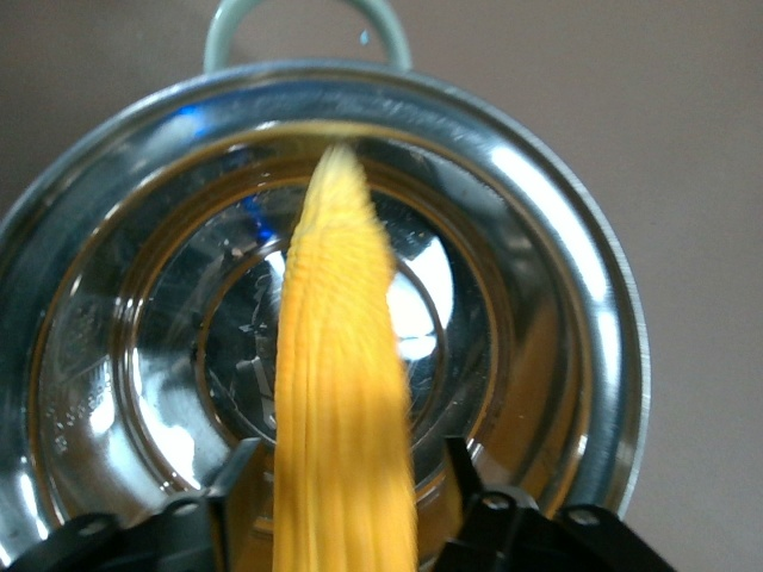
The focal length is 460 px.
Prompt: What planar nudge makes the fingers point straight at the steel steamer pot at <144, 244>?
Options: 8.8 centimetres left; 7.4 centimetres down | 8.8 centimetres right; 7.4 centimetres up | 8.8 centimetres right; 7.4 centimetres down | 8.8 centimetres left; 7.4 centimetres up
Response: 8.8 centimetres left; 7.4 centimetres up

